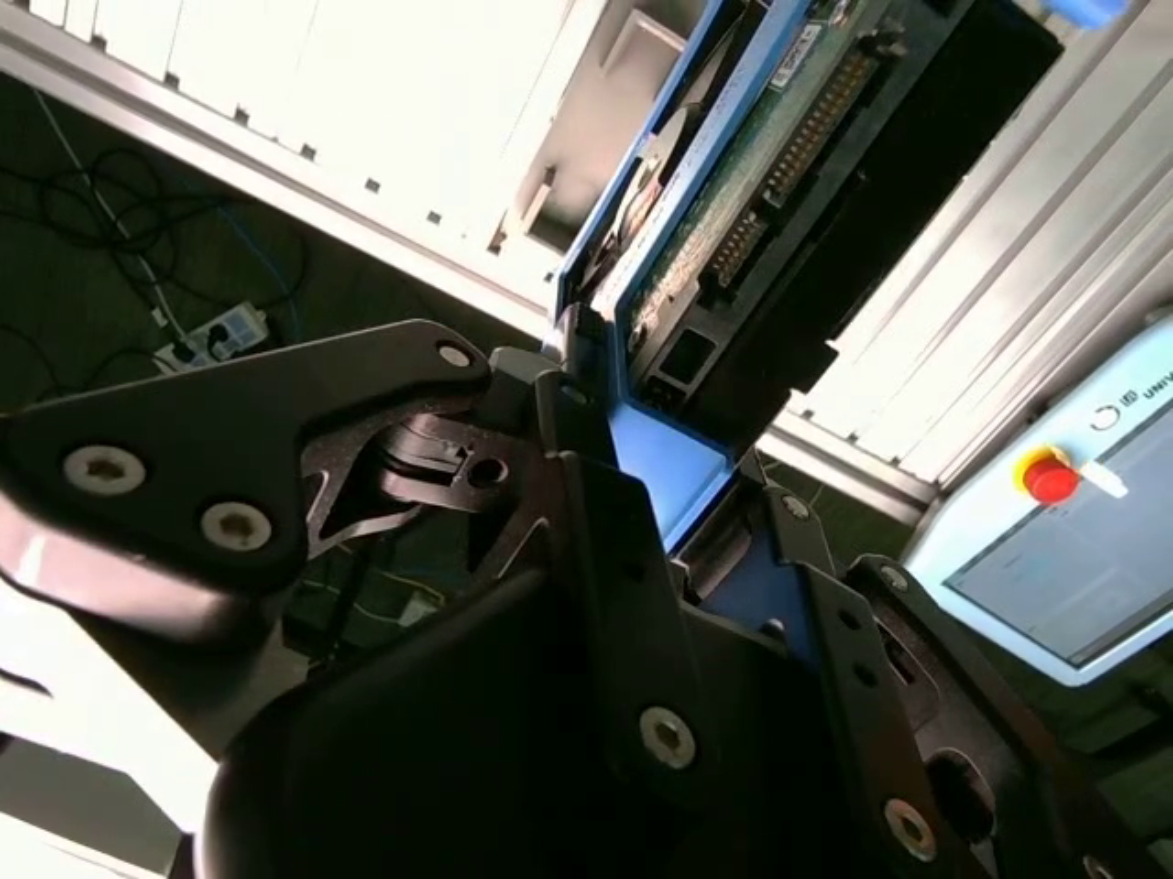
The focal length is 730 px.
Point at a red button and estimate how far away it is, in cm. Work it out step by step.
Location: (1049, 480)
Endpoints: (1033, 463), (1068, 498)
Size in pixels = sqrt((1068 - 1033)^2 + (498 - 463)^2) = 49 px
Actual size ≈ 3.1 cm
Depth = focal length * actual size / size in pixels = 730 * 3.1 / 49 = 46.2 cm
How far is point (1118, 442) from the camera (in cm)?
46.8
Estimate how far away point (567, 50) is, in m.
0.390
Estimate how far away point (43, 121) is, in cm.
120.0
